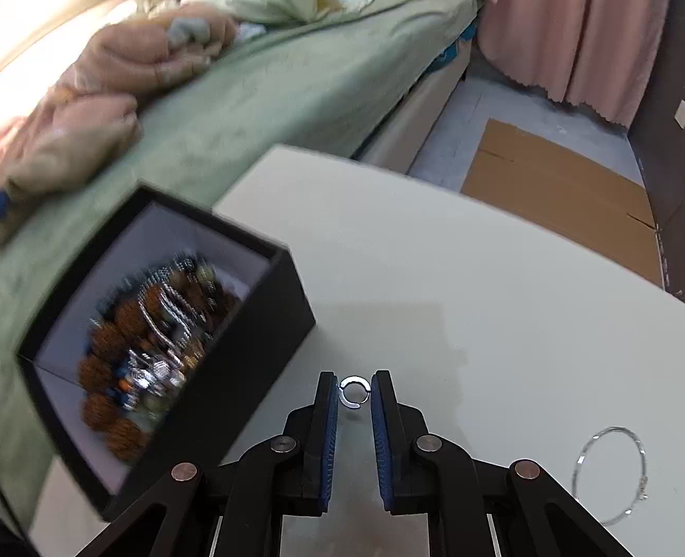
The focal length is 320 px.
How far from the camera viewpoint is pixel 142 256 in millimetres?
154

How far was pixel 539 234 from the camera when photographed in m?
0.169

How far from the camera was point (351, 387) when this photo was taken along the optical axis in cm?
12.8

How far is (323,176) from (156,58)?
34.4cm

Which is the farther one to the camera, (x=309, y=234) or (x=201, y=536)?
(x=309, y=234)

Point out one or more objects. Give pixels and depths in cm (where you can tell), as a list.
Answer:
- small silver ring [355, 391]
- white desk [503, 307]: 14.9 cm

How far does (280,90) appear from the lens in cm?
31.4

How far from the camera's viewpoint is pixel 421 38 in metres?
0.490

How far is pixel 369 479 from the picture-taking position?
0.377 feet

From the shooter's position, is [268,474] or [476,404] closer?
[268,474]

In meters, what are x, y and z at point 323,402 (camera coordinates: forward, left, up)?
(0.095, 0.006, -0.039)

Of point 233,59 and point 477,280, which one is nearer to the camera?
point 477,280

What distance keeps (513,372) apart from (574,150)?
1.186 m

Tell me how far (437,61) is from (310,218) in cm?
74.4

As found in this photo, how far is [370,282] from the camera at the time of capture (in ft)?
0.540

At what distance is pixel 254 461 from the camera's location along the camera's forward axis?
6.7 cm

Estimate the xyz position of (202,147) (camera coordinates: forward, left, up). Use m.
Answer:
(0.260, 0.128, 0.121)

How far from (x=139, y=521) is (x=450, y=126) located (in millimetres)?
1167
